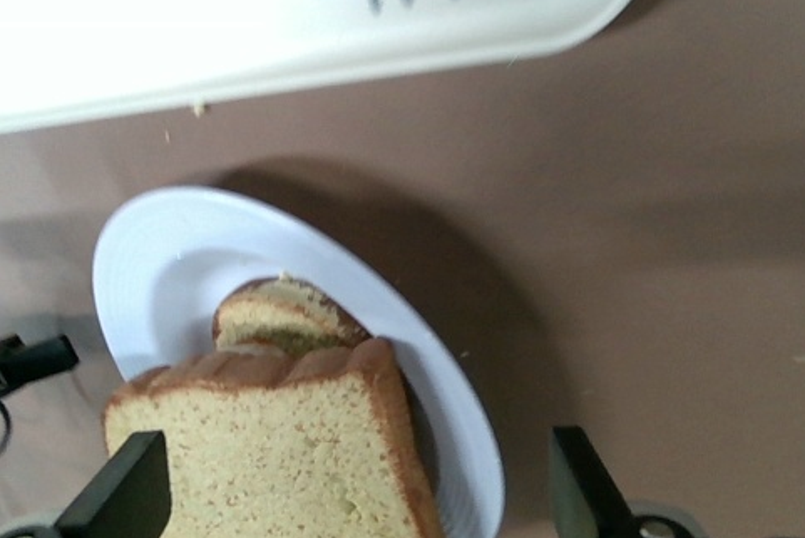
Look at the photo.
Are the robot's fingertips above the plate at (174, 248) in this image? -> No
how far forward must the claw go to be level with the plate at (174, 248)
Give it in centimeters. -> 12.3 cm
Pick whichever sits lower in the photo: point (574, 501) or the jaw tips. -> Point (574, 501)
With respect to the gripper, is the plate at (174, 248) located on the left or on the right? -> Left
